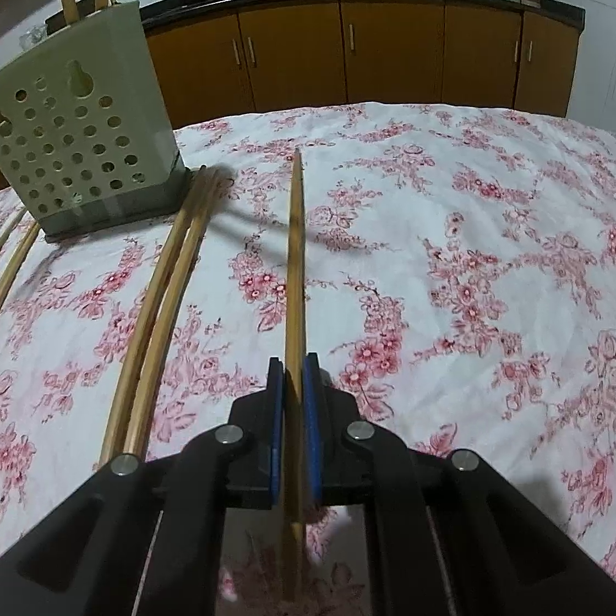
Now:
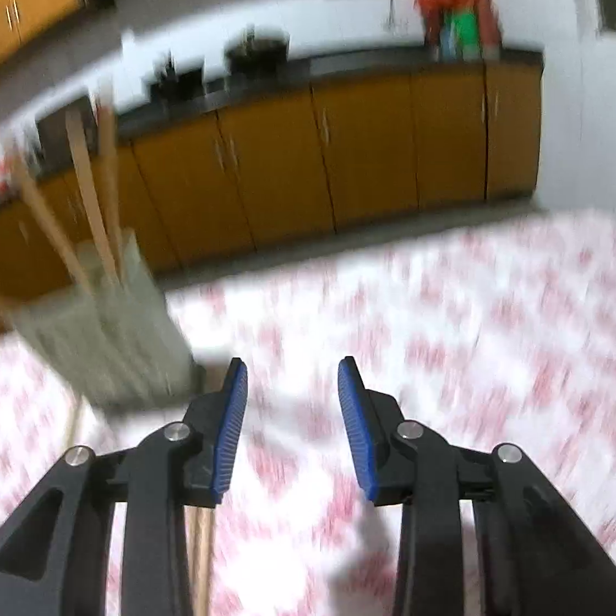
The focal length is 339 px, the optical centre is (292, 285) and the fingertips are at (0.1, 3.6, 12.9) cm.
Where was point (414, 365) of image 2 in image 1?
[464, 193]
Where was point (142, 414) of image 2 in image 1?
[104, 232]
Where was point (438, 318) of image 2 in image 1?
[487, 160]
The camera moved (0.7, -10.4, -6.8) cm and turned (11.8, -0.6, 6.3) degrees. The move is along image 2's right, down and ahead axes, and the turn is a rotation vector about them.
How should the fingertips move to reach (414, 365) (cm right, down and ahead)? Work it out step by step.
In image 1: (464, 193)
Lens distortion: too large to triangulate
Depth ≈ 27.9 cm
Right of the camera ≈ 10.8 cm
Down from the camera ≈ 7.0 cm
From the fingertips = (right, down, depth) − fingertips = (10.8, 7.0, 27.9) − (0.1, 3.6, 12.9) = (10.7, 3.4, 15.0) cm
If I closed now, would that point be between the fingertips? no
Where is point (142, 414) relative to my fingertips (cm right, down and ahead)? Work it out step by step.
In image 1: (104, 232)
Lens distortion: too large to triangulate
Depth ≈ 29.0 cm
Right of the camera ≈ -14.6 cm
Down from the camera ≈ 12.6 cm
From the fingertips = (right, down, depth) − fingertips = (-14.6, 12.6, 29.0) − (0.1, 3.6, 12.9) = (-14.7, 9.0, 16.1) cm
If I closed now, would that point be between the fingertips? no
